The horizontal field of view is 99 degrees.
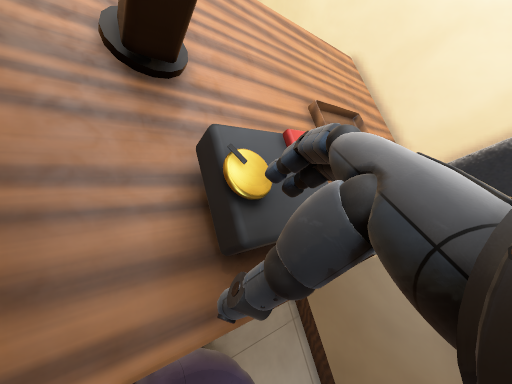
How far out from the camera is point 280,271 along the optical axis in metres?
0.082

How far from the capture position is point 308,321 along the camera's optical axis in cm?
115.0

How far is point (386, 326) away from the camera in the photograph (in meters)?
0.845

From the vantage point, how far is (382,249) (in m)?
0.057

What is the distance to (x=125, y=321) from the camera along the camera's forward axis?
181mm

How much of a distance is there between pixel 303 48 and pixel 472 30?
18.55 inches

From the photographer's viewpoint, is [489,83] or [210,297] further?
[489,83]

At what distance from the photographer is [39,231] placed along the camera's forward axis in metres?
0.173

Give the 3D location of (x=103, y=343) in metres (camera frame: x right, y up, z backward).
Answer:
(-0.117, -0.116, -0.169)

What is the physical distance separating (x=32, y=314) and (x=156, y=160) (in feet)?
0.528

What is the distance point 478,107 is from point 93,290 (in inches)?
36.48

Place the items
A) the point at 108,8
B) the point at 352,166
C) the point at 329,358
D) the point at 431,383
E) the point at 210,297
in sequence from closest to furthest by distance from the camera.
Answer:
the point at 352,166, the point at 210,297, the point at 108,8, the point at 431,383, the point at 329,358

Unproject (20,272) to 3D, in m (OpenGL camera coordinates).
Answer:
(-0.170, -0.058, -0.159)

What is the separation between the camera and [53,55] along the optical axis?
0.232 meters

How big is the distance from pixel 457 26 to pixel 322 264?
0.944 m

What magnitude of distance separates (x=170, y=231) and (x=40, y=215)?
101 millimetres

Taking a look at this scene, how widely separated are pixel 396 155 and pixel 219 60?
1.322 ft

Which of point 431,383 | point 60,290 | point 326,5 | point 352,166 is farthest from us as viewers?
point 326,5

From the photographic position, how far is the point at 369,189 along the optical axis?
0.066 metres

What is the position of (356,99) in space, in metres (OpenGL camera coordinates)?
(0.326, 0.300, -0.714)

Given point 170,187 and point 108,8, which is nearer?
point 170,187

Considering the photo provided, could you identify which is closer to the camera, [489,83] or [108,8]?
[108,8]

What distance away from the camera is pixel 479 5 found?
0.602 metres
